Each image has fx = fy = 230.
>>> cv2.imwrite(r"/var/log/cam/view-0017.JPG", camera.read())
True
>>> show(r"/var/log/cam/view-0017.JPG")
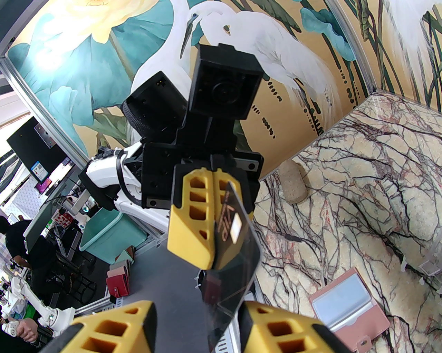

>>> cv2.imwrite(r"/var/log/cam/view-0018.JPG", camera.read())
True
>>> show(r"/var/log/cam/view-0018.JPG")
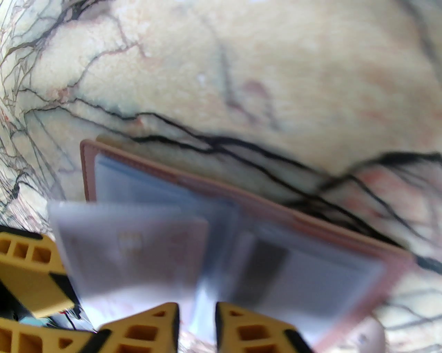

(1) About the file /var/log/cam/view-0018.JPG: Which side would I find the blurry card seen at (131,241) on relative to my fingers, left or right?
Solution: Left!
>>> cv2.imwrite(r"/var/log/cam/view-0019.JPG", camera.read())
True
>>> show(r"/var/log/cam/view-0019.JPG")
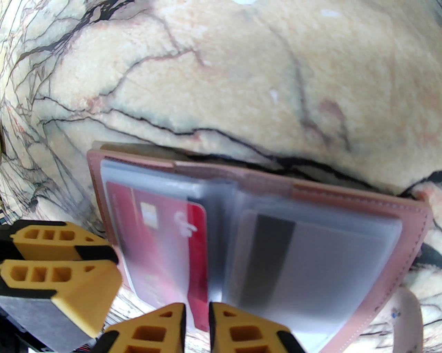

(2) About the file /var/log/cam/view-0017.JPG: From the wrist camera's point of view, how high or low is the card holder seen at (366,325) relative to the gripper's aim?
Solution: You need 228 millimeters down.
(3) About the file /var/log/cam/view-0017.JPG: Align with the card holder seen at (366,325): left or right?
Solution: The answer is right.
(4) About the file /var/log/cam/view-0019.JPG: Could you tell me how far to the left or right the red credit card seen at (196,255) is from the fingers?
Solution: Close to 3 millimeters left.
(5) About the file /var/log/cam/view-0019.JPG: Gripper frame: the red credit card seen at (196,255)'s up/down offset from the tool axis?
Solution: Nudge it 18 millimeters up.
